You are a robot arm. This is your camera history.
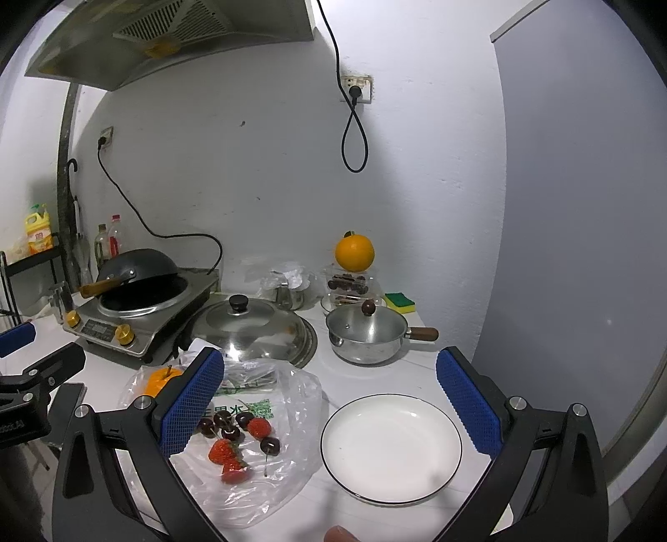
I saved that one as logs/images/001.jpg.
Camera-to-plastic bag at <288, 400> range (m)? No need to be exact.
0.32 m
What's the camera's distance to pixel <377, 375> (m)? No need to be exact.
0.45 m
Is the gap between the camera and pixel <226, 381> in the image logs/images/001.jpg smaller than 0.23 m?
no
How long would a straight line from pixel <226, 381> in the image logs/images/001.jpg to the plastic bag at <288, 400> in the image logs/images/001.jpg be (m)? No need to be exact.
0.12 m
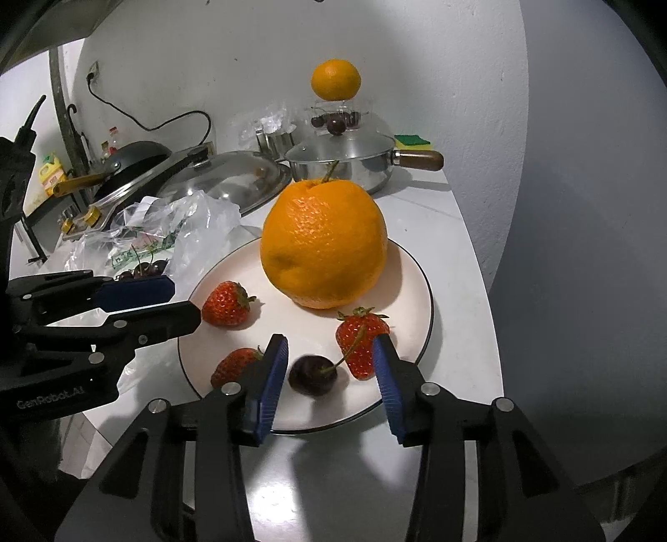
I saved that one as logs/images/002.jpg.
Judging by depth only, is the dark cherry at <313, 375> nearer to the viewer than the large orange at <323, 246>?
yes
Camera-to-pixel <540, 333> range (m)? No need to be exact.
0.30 m
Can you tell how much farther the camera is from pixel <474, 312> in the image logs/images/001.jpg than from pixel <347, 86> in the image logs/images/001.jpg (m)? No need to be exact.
0.19 m
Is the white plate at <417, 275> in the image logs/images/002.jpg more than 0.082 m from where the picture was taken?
yes
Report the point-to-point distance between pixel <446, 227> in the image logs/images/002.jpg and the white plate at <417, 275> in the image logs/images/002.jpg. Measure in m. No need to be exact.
0.13 m
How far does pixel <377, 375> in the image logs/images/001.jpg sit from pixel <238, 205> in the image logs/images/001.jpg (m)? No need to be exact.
0.60 m
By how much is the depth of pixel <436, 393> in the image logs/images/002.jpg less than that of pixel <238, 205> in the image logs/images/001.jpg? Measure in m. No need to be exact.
0.65 m
